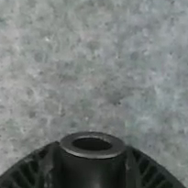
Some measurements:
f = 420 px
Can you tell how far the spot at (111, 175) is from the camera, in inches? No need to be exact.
About 4 inches.
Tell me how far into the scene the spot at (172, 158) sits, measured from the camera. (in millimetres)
About 128 millimetres.
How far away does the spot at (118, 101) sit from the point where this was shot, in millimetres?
About 127 millimetres.
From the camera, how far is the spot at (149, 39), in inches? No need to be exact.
About 5 inches.
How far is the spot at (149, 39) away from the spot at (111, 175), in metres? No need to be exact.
About 0.04 metres.
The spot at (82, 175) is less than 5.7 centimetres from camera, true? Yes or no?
No.
